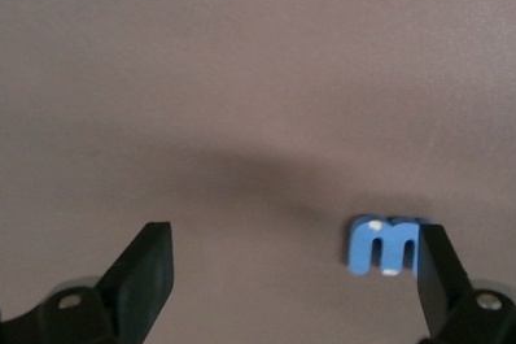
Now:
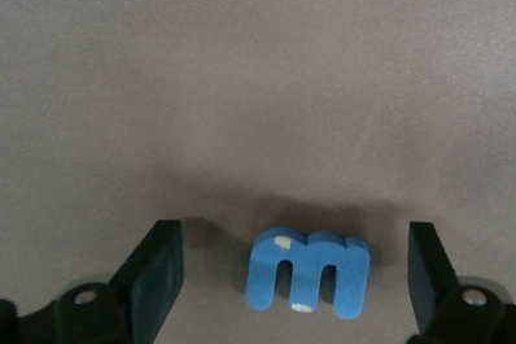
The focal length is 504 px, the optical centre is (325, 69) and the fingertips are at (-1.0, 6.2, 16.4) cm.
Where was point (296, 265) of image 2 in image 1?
[385, 241]
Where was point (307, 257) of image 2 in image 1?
[394, 235]
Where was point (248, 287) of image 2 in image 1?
[350, 259]
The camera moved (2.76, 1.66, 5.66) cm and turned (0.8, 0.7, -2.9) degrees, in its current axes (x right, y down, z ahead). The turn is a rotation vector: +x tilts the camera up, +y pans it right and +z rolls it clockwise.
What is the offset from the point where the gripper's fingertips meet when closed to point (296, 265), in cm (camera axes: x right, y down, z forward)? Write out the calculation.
Same point in image 1: (385, 241)
Lens distortion: small
Corrected for the turn = (385, 241) rotated by (-0.8, -0.7, 2.9) degrees = (370, 251)
Parallax in x = 370 - 296 = 74 px
Pixels from centre = 370 - 325 = 45 px
Depth = (focal length × move right - pixels from centre × move ahead) / parallax = (504 × 2.76 - 45 × 5.66) / 74 = (1391.04 - 254.7) / 74 = 1136.34 / 74 = 15.4 cm
Right of the camera = (x - centre x) × depth / focal length = (296 - 325) × 15.4 / 504 = -0.9 cm
Down from the camera = (y - centre y) × depth / focal length = (265 - 69) × 15.4 / 504 = 6.0 cm
From the fingertips = (right, down, depth) - fingertips = (-0.9, 6.0, 15.4) - (-1.0, 6.2, 16.4) = (0.1, -0.2, -1.0) cm
Between the fingers? yes
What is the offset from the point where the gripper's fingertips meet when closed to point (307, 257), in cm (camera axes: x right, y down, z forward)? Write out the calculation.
Same point in image 1: (394, 235)
Lens distortion: small
Corrected for the turn = (394, 235) rotated by (-0.8, -0.7, 2.9) degrees = (379, 246)
Parallax in x = 379 - 307 = 72 px
Pixels from centre = 379 - 325 = 54 px
Depth = (focal length × move right - pixels from centre × move ahead) / parallax = (504 × 2.76 - 54 × 5.66) / 72 = (1391.04 - 305.64) / 72 = 1085.4 / 72 = 15.1 cm
Right of the camera = (x - centre x) × depth / focal length = (307 - 325) × 15.1 / 504 = -0.5 cm
Down from the camera = (y - centre y) × depth / focal length = (257 - 69) × 15.1 / 504 = 5.6 cm
From the fingertips = (right, down, depth) - fingertips = (-0.5, 5.6, 15.1) - (-1.0, 6.2, 16.4) = (0.5, -0.6, -1.3) cm
Between the fingers? yes
